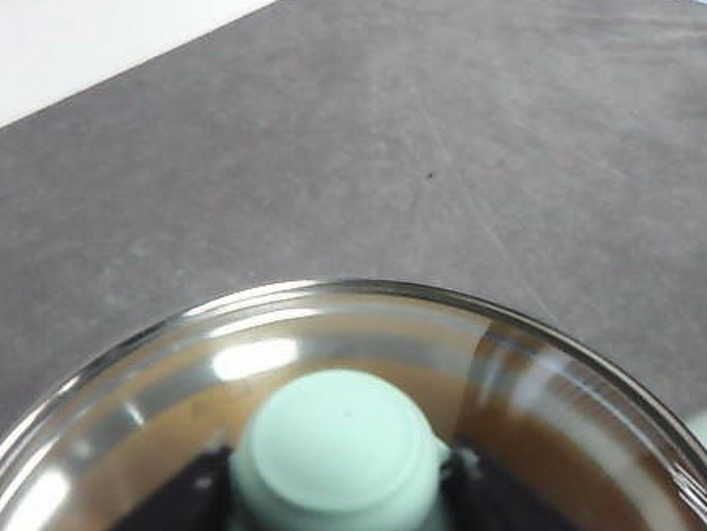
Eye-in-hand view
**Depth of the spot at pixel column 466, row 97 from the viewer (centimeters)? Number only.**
55.9

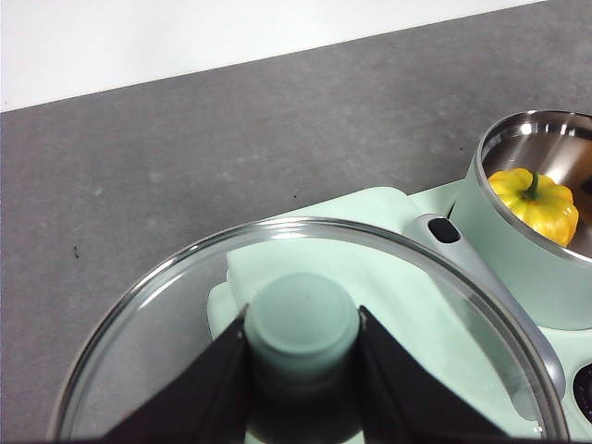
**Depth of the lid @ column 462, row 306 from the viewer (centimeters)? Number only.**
16.6

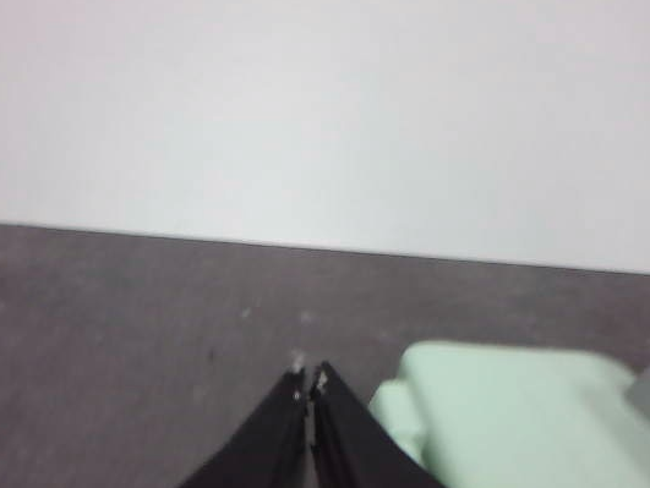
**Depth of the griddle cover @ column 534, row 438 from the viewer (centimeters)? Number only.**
31.4

